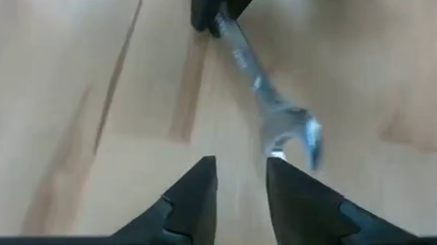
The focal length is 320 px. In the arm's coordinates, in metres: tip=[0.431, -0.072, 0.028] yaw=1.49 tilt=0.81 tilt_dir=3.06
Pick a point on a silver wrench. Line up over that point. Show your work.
Silver wrench: pixel (274, 99)
Where the gripper would land: (237, 193)
Error right in the picture ≈ 0.020 m
Error up in the picture ≈ 0.044 m
Picture right, in the arm's axes = (cos(yaw), sin(yaw)) = (cos(1.49), sin(1.49)) = (0.081, 0.997)
Picture up, in the arm's axes = (-sin(yaw), cos(yaw)) = (-0.997, 0.081)
Move = error right · picture right + error up · picture up = 0.020 · (0.081, 0.997) + 0.044 · (-0.997, 0.081) = (-0.042, 0.024) m
Target = tip + move = (0.431, -0.072) + (-0.042, 0.024) = (0.389, -0.048) m
Length of the move = √((-0.042)² + 0.024²) = 0.048 m
Lined up to begin with (within 0.02 m)? 0.048 ≥ 0.02, so no
